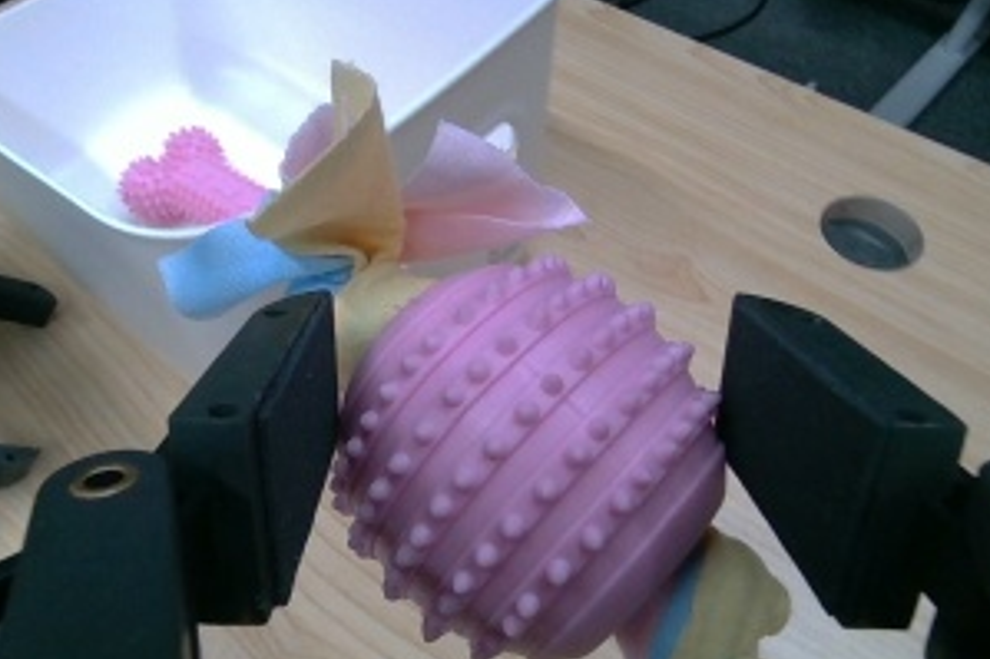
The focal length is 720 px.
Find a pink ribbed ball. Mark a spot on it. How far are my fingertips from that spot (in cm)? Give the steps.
Where the fingertips would meet: pixel (529, 362), depth ≈ 11.2 cm
Pink ribbed ball: pixel (528, 471), depth ≈ 7.9 cm
Ahead = object depth - fingertip depth = 7.9 - 11.2 = -3.3 cm
Right of the fingertips ≈ -0.3 cm
Down from the fingertips ≈ 1.0 cm
Distance = √(ahead² + right² + down²) = √((-3.3)² + (-0.3)² + 1.0²) = 3.5 cm
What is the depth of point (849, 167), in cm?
38.9
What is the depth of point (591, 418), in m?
0.080
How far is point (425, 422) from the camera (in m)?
0.083
